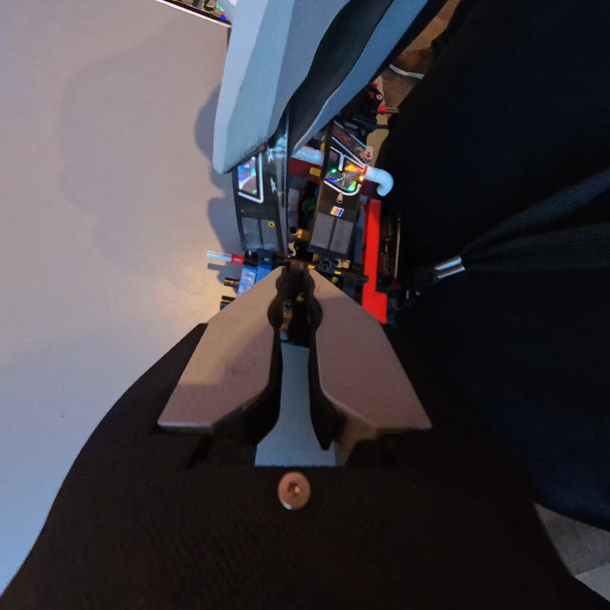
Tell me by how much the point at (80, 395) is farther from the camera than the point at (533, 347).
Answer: 0.023 metres
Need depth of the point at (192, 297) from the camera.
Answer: 0.184 metres
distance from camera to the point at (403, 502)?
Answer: 0.050 metres
